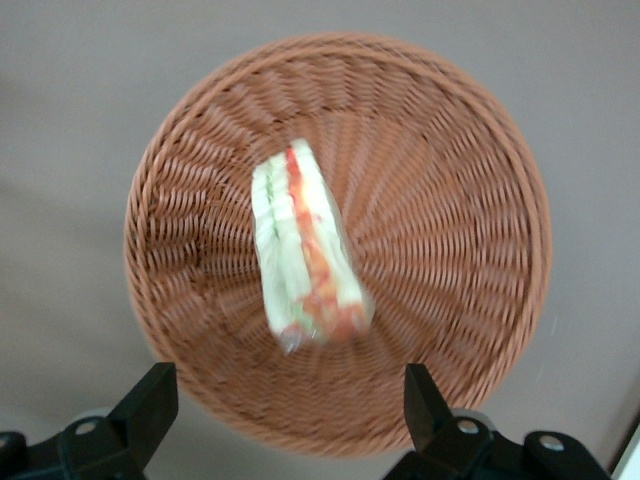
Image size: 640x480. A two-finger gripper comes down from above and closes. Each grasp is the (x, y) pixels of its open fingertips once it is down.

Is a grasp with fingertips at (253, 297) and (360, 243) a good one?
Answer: Yes

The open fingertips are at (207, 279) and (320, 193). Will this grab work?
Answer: No

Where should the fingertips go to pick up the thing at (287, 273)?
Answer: [[252, 282], [360, 247]]

